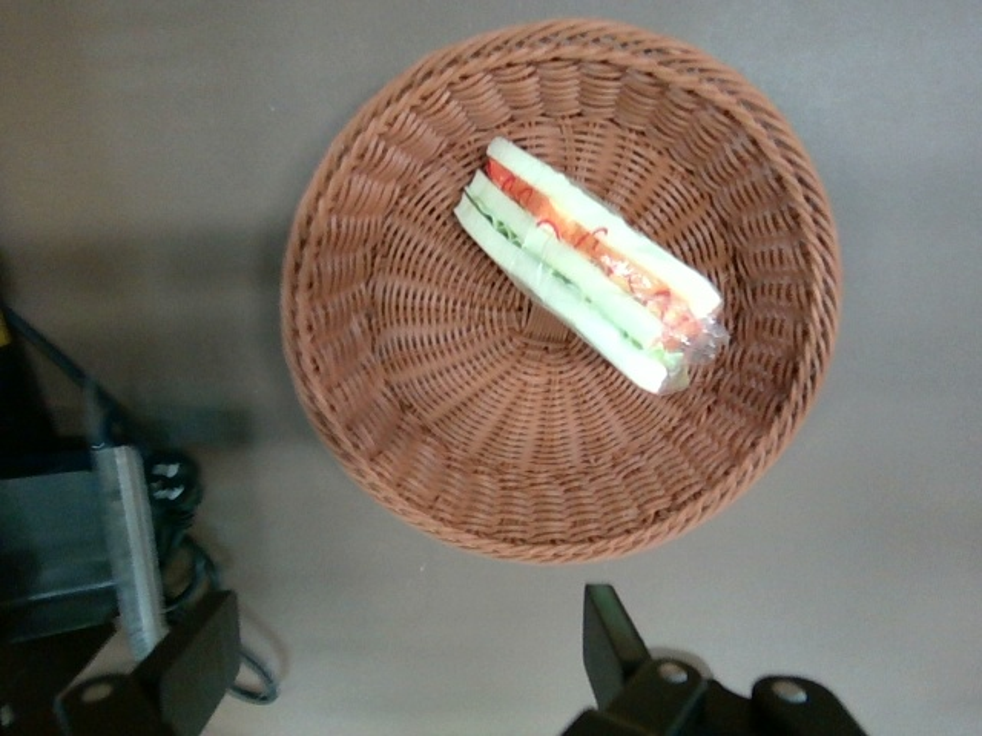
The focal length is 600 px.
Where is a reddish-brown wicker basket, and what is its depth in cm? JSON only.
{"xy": [401, 416], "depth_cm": 37.8}
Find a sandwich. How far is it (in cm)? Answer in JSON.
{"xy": [591, 269], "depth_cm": 25.9}
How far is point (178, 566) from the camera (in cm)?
43.0
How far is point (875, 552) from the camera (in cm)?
42.8
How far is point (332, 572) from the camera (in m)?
0.440
